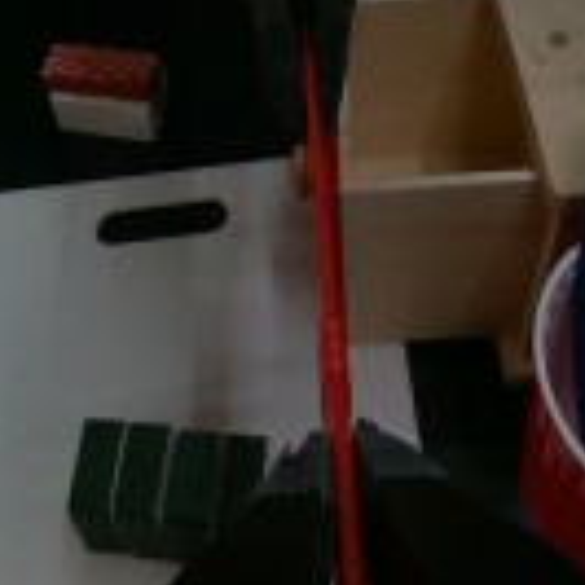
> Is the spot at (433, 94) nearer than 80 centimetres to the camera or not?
yes
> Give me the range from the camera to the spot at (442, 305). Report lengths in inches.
14.2 inches
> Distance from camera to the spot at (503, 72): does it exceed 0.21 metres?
yes
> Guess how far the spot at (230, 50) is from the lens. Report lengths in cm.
51.8 centimetres
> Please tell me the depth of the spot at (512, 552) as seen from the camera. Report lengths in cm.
8.5 centimetres
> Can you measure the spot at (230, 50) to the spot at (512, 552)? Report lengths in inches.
18.3 inches
